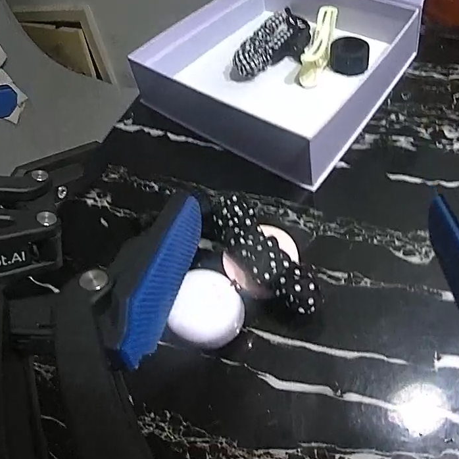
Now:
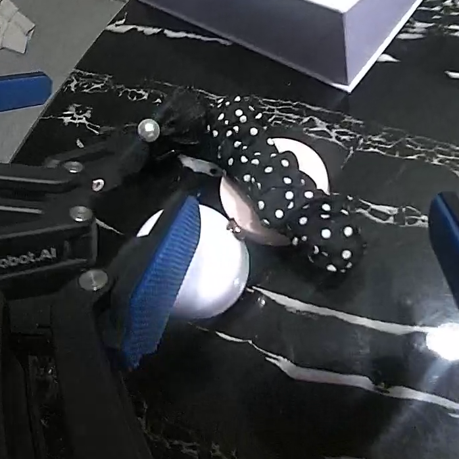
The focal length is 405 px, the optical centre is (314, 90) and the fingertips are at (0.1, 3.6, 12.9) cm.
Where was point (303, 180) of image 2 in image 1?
[282, 255]
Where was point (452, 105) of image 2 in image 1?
[390, 199]
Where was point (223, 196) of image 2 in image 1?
[225, 264]
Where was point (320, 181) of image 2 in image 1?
[293, 255]
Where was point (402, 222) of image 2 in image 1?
[350, 283]
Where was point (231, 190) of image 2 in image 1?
[231, 260]
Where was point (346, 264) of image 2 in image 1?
[311, 307]
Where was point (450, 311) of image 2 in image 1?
[386, 342]
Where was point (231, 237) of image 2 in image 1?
[232, 290]
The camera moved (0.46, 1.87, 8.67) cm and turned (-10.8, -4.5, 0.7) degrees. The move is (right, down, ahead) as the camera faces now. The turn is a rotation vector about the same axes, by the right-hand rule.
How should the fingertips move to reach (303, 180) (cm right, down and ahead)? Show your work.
In image 1: (282, 255)
Lens distortion: too large to triangulate
Depth ≈ 15.9 cm
Right of the camera = (x − centre x) × depth ÷ focal length = (303 − 314) × 15.9 ÷ 405 = -0.4 cm
Down from the camera = (y − centre y) × depth ÷ focal length = (180 − 90) × 15.9 ÷ 405 = 3.5 cm
From the fingertips = (right, down, depth) − fingertips = (-0.4, 3.5, 15.9) − (0.1, 3.6, 12.9) = (-0.5, -0.1, 3.0) cm
If I closed now, would that point be between the fingertips? no
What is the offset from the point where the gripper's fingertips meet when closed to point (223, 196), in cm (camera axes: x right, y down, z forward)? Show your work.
In image 1: (225, 264)
Lens distortion: too large to triangulate
Depth ≈ 17.9 cm
Right of the camera ≈ -4.2 cm
Down from the camera ≈ 4.9 cm
From the fingertips = (right, down, depth) − fingertips = (-4.2, 4.9, 17.9) − (0.1, 3.6, 12.9) = (-4.3, 1.3, 5.0) cm
If I closed now, would that point be between the fingertips? no
